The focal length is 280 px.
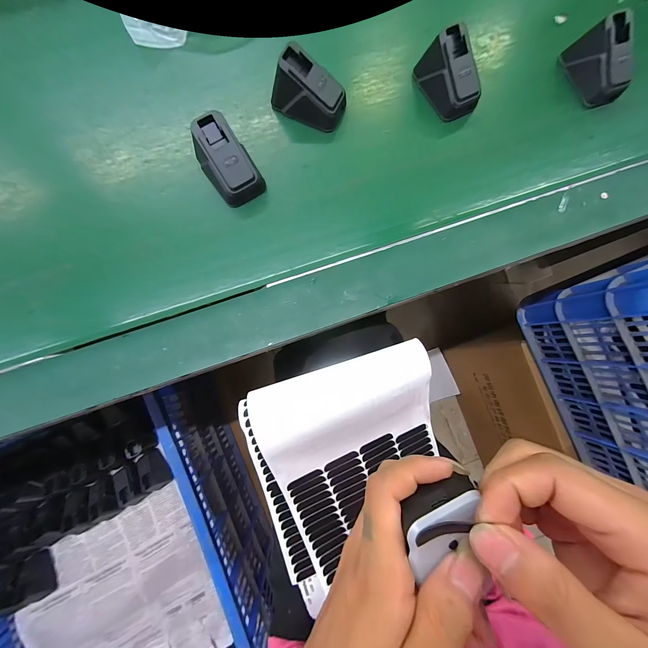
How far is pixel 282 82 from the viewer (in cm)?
25.5

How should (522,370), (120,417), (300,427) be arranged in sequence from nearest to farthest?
(300,427)
(120,417)
(522,370)

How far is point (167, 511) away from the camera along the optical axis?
20.07 inches

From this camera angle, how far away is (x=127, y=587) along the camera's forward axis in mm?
481

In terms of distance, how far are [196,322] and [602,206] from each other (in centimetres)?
40.6

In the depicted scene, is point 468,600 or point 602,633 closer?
point 602,633

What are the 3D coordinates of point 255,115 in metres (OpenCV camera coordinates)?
(-0.069, -0.212, 0.281)

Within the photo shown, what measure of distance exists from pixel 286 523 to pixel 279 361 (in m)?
0.263

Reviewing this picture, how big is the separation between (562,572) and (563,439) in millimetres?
628

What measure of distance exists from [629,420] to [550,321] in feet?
0.628

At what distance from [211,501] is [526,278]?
1.170 meters

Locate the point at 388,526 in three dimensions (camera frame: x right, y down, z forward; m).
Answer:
(0.032, 0.099, 0.136)

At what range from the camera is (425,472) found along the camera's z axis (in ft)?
0.491

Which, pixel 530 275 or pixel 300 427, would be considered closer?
pixel 300 427

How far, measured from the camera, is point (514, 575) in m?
0.113

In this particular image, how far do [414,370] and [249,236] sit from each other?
203 millimetres

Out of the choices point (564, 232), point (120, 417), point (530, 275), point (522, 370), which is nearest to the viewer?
point (564, 232)

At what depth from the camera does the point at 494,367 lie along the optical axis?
0.718m

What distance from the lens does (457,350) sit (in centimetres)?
86.9

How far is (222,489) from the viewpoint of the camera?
1.739ft

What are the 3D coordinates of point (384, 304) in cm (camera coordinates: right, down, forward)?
(5.5, -1.7, 25.4)

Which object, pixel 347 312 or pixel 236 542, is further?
pixel 236 542

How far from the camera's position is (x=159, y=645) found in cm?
48.7
